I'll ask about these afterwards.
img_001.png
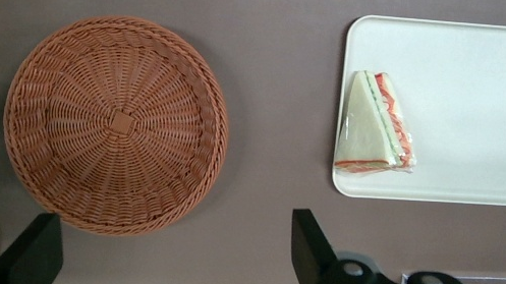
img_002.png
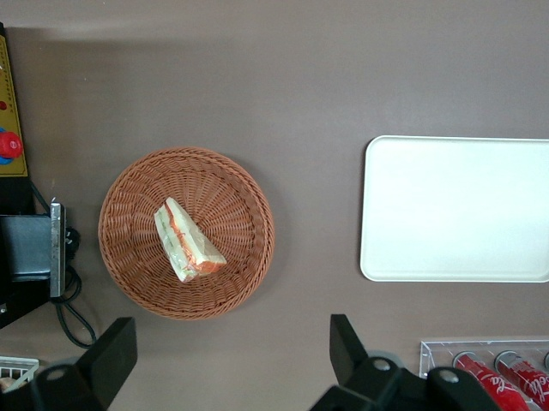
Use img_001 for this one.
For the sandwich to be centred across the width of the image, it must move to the left.
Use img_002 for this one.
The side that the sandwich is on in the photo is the left.
